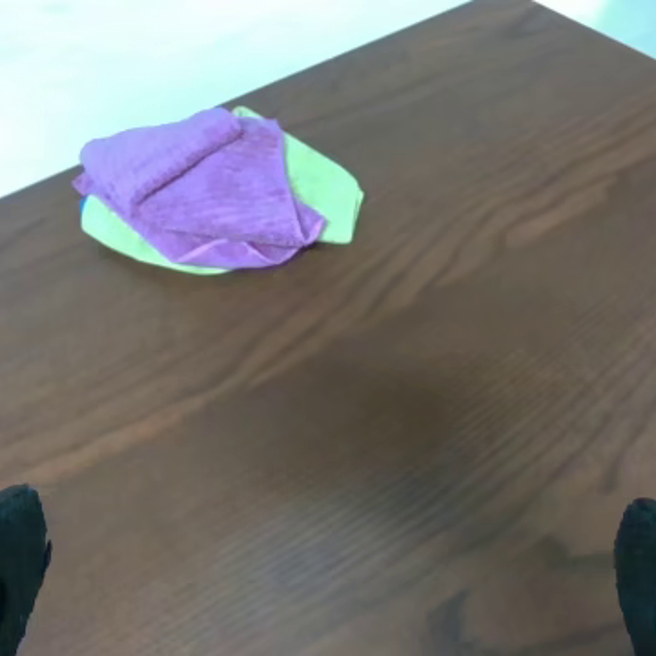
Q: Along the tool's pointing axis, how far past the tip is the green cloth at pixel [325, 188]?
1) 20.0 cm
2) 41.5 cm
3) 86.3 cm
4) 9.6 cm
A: 2)
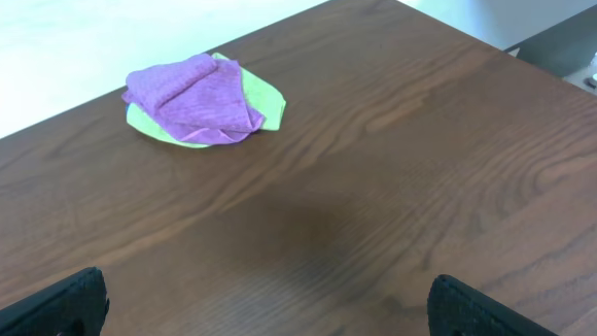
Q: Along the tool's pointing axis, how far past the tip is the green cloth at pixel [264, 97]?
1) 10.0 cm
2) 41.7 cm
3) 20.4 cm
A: 2)
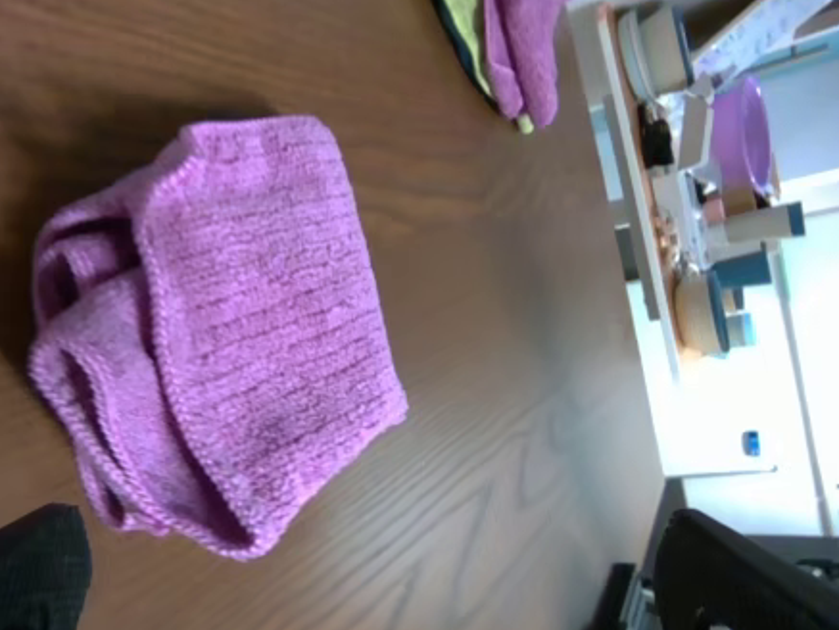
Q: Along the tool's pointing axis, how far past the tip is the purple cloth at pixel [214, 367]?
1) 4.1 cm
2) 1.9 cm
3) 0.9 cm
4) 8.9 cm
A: 4)
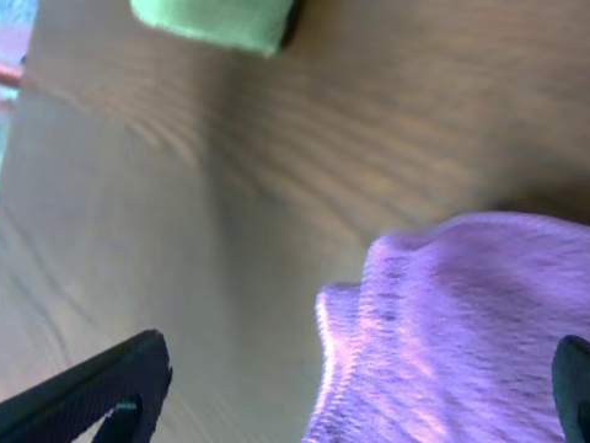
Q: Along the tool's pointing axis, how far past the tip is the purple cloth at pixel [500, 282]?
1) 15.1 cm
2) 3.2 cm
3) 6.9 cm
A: 2)
